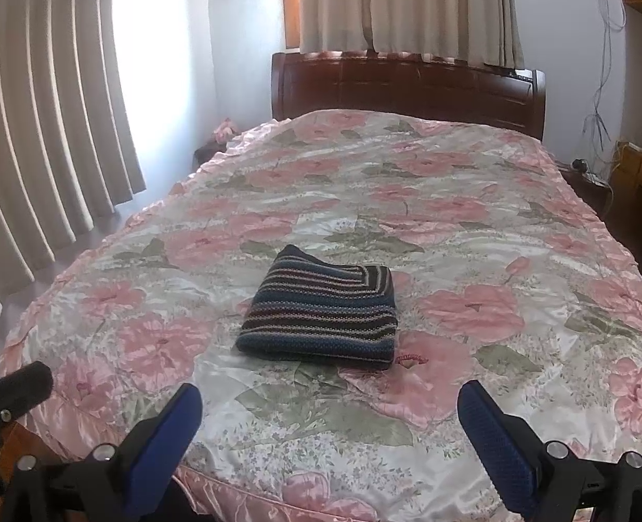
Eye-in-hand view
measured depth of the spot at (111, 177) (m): 1.229
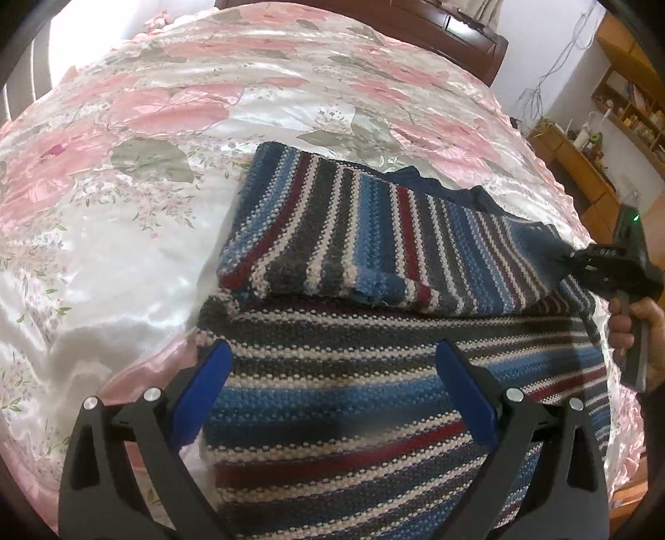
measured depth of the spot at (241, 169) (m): 0.230
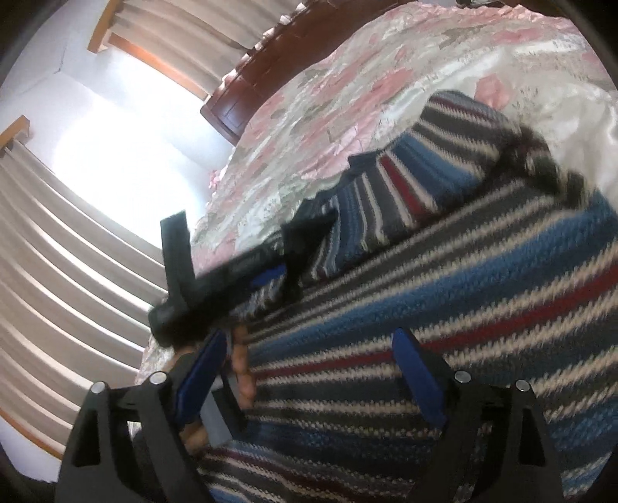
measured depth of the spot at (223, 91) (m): 1.399
